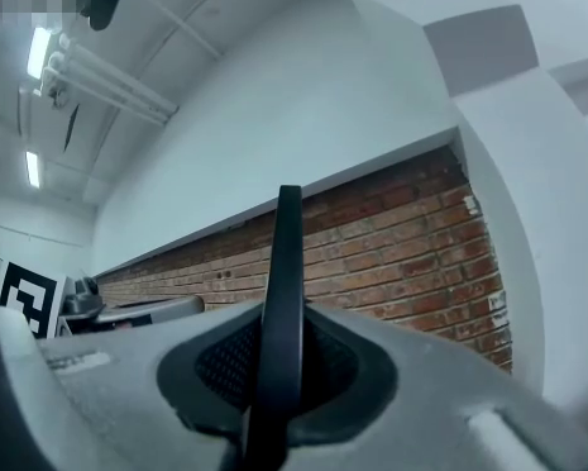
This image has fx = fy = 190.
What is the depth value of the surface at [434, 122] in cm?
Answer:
44.8 cm
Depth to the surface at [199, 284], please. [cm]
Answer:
106.0 cm
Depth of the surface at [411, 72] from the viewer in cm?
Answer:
47.5 cm
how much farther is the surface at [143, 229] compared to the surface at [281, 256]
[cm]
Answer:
117.1 cm
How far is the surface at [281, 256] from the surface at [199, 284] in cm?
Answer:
113.5 cm
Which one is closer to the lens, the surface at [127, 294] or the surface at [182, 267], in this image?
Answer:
The surface at [182, 267]
